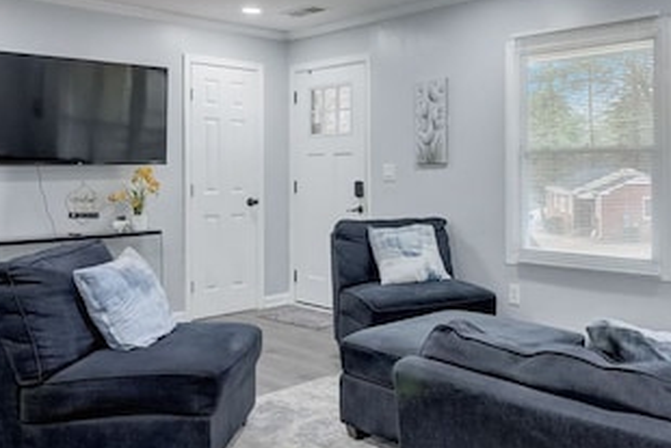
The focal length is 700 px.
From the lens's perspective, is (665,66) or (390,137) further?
(390,137)

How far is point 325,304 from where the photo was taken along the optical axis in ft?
19.8

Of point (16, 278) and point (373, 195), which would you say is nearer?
point (16, 278)

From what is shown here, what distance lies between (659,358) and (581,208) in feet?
9.77

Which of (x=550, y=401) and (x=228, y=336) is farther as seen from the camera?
(x=228, y=336)

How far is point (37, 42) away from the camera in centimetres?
498

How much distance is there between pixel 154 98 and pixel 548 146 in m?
2.94

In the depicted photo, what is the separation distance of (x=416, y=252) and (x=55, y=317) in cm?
230

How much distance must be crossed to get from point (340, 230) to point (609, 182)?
169 cm

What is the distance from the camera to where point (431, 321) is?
3359 millimetres

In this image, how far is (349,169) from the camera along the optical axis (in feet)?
18.8

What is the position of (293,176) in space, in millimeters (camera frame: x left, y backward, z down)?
(351, -6290, -430)

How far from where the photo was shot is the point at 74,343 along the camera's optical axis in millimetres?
2892

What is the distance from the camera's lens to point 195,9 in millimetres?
5408

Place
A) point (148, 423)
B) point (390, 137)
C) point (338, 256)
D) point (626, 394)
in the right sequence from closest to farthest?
1. point (626, 394)
2. point (148, 423)
3. point (338, 256)
4. point (390, 137)

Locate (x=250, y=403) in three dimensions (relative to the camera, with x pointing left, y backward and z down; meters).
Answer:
(0.38, -3.33, 0.82)

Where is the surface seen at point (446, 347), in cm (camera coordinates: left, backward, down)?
(-25, -154, 27)

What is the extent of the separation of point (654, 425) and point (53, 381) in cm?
225

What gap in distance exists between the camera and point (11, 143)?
481 centimetres

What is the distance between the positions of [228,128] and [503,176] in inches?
97.3

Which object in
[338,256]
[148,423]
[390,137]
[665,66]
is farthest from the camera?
[390,137]

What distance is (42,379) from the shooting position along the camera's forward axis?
9.05 ft

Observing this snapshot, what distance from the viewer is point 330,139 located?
5902mm
